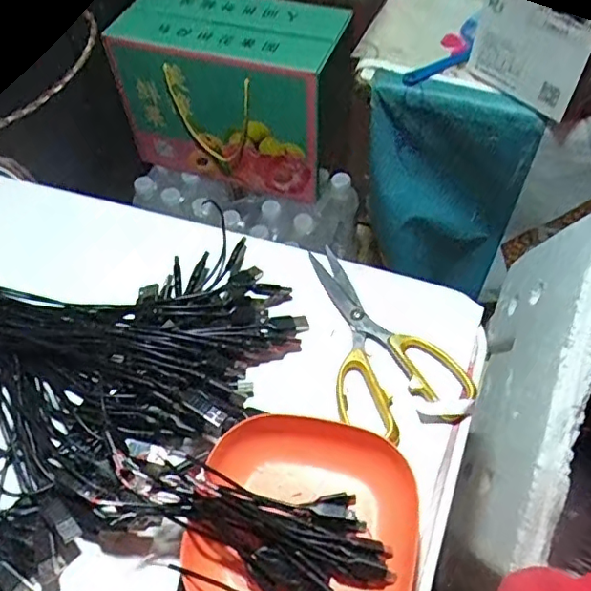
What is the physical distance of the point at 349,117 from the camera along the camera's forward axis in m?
0.97

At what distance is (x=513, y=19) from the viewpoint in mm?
540

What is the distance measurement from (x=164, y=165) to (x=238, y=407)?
2.123 ft

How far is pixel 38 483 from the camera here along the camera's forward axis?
0.40 meters

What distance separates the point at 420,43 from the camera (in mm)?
659

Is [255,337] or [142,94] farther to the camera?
[142,94]

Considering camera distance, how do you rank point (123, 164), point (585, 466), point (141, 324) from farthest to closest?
point (123, 164), point (585, 466), point (141, 324)

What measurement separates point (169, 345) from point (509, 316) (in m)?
0.39

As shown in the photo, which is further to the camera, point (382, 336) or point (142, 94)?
point (142, 94)

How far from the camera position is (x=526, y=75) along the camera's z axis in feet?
1.86

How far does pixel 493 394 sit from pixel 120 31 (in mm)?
681

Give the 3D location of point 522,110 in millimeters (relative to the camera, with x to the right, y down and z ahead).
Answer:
(222, -181, 585)

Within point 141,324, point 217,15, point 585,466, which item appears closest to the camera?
point 141,324

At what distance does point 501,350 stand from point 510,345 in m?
0.02

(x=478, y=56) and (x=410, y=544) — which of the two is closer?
(x=410, y=544)

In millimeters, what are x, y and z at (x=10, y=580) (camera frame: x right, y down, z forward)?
(-184, 183, 369)

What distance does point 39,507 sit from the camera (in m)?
0.39

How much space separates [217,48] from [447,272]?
0.43 meters

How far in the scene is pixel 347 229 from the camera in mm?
1056

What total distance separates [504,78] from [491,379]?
31.4 cm

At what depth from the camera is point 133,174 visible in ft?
3.20

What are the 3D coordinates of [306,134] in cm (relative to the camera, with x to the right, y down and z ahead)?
(1.6, -22.6, 82.5)

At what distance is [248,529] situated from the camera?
36.9 cm
